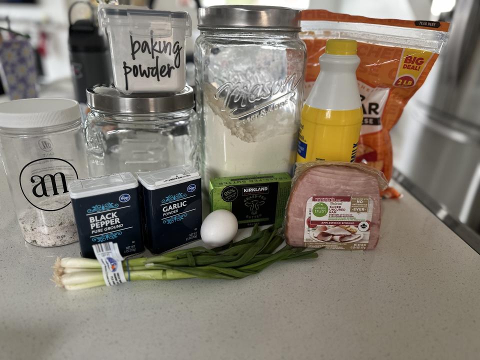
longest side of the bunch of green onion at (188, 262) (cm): 34
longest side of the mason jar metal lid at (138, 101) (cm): 15
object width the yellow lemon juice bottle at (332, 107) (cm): 8
